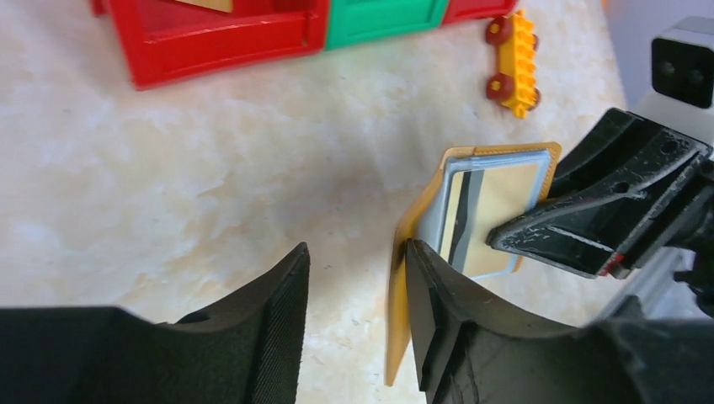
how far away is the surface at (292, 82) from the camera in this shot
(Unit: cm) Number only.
26.7
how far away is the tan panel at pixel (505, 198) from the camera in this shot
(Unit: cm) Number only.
21.9
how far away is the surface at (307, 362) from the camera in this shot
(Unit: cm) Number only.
25.6
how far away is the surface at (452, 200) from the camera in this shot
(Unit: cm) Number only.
20.7
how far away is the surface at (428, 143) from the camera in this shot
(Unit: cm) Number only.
33.7
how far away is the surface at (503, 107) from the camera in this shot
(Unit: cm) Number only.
40.3
